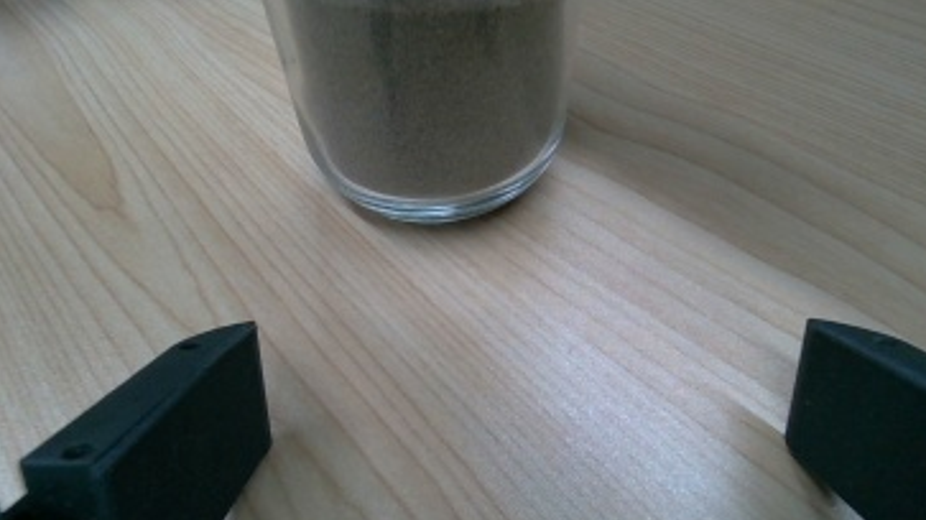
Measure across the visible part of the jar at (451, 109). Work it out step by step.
True size ≈ 7.0 cm
Edges: (297, 109), (565, 109)
Size in pixels = 565 - 297 = 268 px
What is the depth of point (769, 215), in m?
0.16
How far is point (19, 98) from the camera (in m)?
0.19
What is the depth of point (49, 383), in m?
0.12
